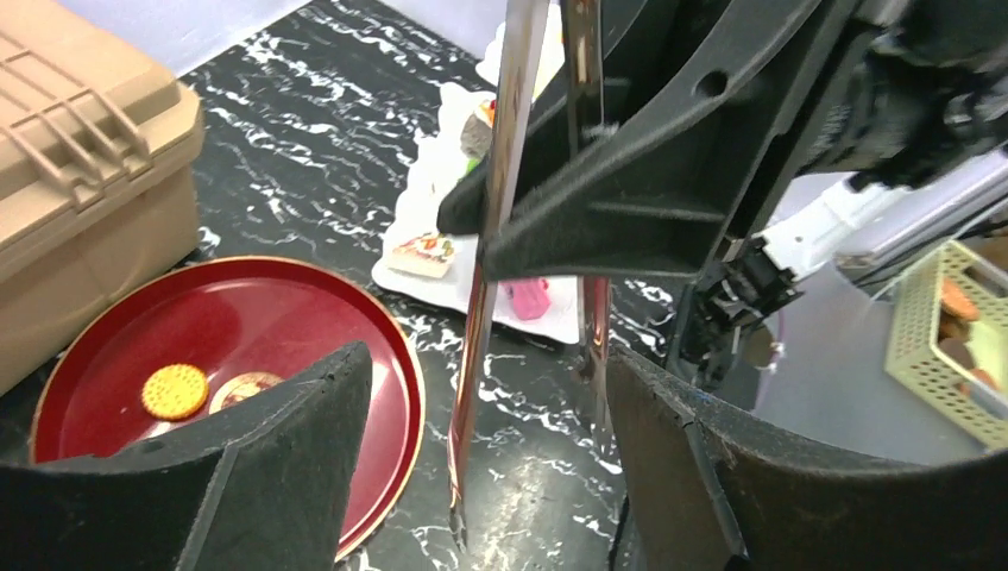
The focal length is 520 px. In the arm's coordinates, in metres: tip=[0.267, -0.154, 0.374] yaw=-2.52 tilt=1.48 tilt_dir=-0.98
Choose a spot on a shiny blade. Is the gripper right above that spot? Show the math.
Shiny blade: pixel (527, 36)
Where the gripper would land: (363, 536)
Gap right in the image ≈ -0.012 m, ignoring height (the point only appears right of the landing spot because of the viewpoint)
Gap up in the image ≈ 0.041 m
Image right, in the arm's axes = (cos(yaw), sin(yaw)) = (cos(-2.52), sin(-2.52)) = (-0.813, -0.582)
Image up, in the arm's axes = (-sin(yaw), cos(yaw)) = (0.582, -0.813)
Move = gap right × image right + gap up × image up = -0.012 × (-0.813, -0.582) + 0.041 × (0.582, -0.813) = (0.034, -0.026) m
Goal = tip + move = (0.267, -0.154) + (0.034, -0.026) = (0.301, -0.180) m
Distance to move = √(0.034² + (-0.026)²) = 0.043 m
Lined up (within 0.02 m)? 0.043 ≥ 0.02, so no
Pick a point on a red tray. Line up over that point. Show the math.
Red tray: pixel (239, 315)
Where the gripper would land: (363, 536)
Gap right in the image ≈ -0.144 m
Gap up in the image ≈ 0.193 m
Image right, in the arm's axes = (cos(yaw), sin(yaw)) = (cos(-2.52), sin(-2.52)) = (-0.813, -0.582)
Image up, in the arm's axes = (-sin(yaw), cos(yaw)) = (0.582, -0.813)
Move = gap right × image right + gap up × image up = -0.144 × (-0.813, -0.582) + 0.193 × (0.582, -0.813) = (0.229, -0.073) m
Goal = tip + move = (0.267, -0.154) + (0.229, -0.073) = (0.496, -0.227) m
Distance to move = √(0.229² + (-0.073)²) = 0.240 m
Lined up already (within 0.02 m)? 0.240 ≥ 0.02, so no
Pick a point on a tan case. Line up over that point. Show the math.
Tan case: pixel (99, 113)
Where the gripper would land: (363, 536)
Gap right in the image ≈ -0.219 m
Gap up in the image ≈ 0.213 m
Image right, in the arm's axes = (cos(yaw), sin(yaw)) = (cos(-2.52), sin(-2.52)) = (-0.813, -0.582)
Image up, in the arm's axes = (-sin(yaw), cos(yaw)) = (0.582, -0.813)
Move = gap right × image right + gap up × image up = -0.219 × (-0.813, -0.582) + 0.213 × (0.582, -0.813) = (0.302, -0.046) m
Goal = tip + move = (0.267, -0.154) + (0.302, -0.046) = (0.569, -0.200) m
Distance to move = √(0.302² + (-0.046)²) = 0.305 m
Lined up already (within 0.02 m)? 0.305 ≥ 0.02, so no
